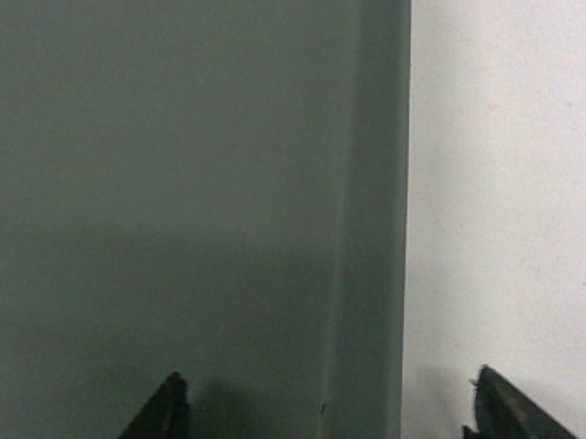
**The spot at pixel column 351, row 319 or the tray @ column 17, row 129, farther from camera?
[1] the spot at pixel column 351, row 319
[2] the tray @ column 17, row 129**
2

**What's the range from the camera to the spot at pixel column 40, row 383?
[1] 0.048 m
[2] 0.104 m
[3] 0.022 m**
2

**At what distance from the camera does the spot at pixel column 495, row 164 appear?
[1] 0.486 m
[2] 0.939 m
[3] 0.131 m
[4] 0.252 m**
3

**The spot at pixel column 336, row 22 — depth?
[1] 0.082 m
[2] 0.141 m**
2

